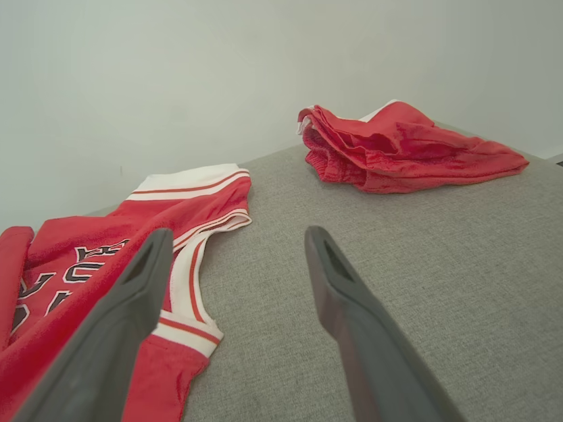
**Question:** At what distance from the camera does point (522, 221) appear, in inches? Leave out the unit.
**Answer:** 9.9

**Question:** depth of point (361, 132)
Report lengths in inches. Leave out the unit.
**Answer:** 12.1

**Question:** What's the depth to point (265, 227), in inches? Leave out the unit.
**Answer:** 11.8

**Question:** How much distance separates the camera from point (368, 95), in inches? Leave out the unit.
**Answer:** 25.1

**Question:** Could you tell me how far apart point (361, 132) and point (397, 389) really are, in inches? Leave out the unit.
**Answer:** 10.7

